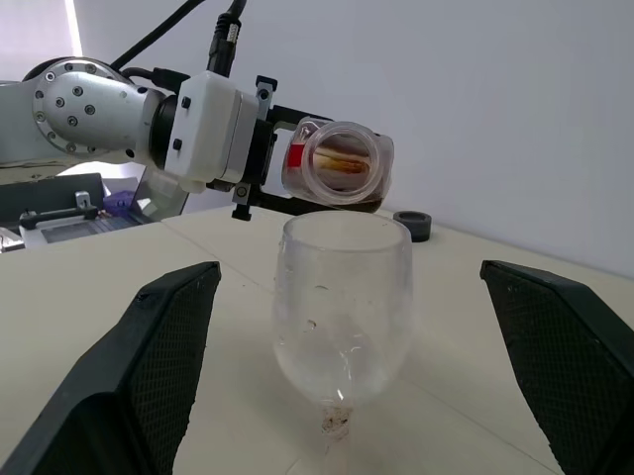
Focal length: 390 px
Camera-to-pixel (x=194, y=390) range? I need it in metres. Format: JSON
Answer:
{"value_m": 0.082}
whats closer to the camera pixel (x=529, y=374) or pixel (x=309, y=188)
Format: JSON
Answer:
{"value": "pixel (x=529, y=374)"}
the depth at pixel (x=270, y=120)? I need it in metres. Format: JSON
Answer:
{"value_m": 0.227}
Work out how far pixel (x=140, y=96) is from the camera's viewpoint. I need it in metres. Format: JSON
Answer:
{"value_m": 0.215}
How far does pixel (x=194, y=390) sit from pixel (x=529, y=374)? I need it in metres. Format: JSON
Answer:
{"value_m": 0.071}
how far is pixel (x=625, y=406) from pixel (x=150, y=441) in real life
I need it in metres. Format: JSON
Answer:
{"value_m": 0.074}
What's the distance from my viewpoint to pixel (x=625, y=406)? I need it in metres. Format: JSON
Answer:
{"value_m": 0.059}
